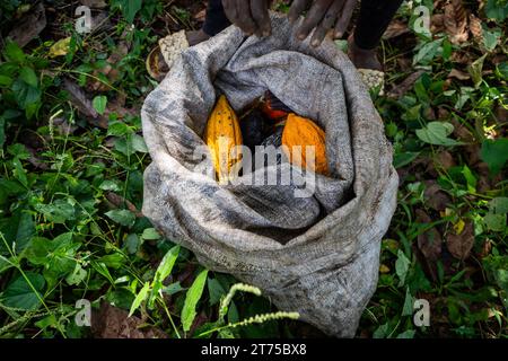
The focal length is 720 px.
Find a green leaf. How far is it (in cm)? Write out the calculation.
Position in the image: (193, 300)
Endpoints: (183, 328), (204, 270)
Apparent size = √((204 - 183)² + (328 - 270)²) = 62 px
Actual size ≈ 12.2 cm
Depth = focal length · actual size / apparent size = 720 · 12.2 / 62 = 141.7 cm
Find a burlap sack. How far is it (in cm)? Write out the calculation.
Position in the image: (271, 217)
Endpoints: (203, 43), (357, 325)
Apparent size = √((357 - 203)² + (325 - 43)²) = 321 px
Actual size ≈ 62.8 cm
Depth = focal length · actual size / apparent size = 720 · 62.8 / 321 = 140.9 cm
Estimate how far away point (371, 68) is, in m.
1.77
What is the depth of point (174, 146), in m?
1.45
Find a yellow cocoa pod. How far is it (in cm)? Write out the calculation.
Position in the image: (224, 140)
Endpoints: (221, 95), (226, 182)
Apparent size = √((226 - 221)² + (182 - 95)²) = 87 px
Actual size ≈ 18.4 cm
Depth = focal length · actual size / apparent size = 720 · 18.4 / 87 = 152.3 cm
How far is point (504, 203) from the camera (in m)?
1.58
